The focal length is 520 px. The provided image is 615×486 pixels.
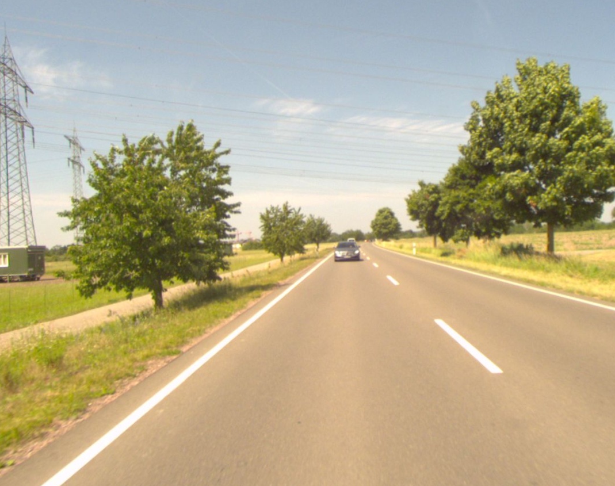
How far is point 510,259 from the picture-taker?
2537 centimetres

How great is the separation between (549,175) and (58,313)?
21.9m

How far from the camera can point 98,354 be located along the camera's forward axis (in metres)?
9.42

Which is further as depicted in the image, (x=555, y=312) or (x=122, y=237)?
(x=122, y=237)

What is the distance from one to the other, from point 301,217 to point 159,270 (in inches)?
1287

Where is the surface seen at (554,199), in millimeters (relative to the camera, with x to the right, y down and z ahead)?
(10067, -1758, 20644)

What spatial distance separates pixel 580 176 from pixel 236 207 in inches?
533

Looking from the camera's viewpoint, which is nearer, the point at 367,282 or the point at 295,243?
the point at 367,282

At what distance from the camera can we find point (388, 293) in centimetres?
1571

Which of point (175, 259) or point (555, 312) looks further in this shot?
point (175, 259)

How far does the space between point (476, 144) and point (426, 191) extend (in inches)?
546

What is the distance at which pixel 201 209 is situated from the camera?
655 inches

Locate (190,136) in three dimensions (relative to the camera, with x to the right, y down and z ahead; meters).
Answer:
(-3.52, -3.27, 16.33)

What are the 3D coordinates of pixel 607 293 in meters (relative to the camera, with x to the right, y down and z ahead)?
(7.85, 1.31, 13.16)

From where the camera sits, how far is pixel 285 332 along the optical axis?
975 cm

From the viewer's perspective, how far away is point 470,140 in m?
25.2

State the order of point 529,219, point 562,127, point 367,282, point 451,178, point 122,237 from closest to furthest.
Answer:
1. point 122,237
2. point 367,282
3. point 562,127
4. point 529,219
5. point 451,178

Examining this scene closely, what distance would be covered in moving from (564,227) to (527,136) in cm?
431

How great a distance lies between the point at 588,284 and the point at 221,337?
39.9 ft

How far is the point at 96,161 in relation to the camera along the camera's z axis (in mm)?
15670

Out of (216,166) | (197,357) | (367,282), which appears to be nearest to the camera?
(197,357)

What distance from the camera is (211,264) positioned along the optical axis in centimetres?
1565

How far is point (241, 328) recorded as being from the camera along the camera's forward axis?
405 inches
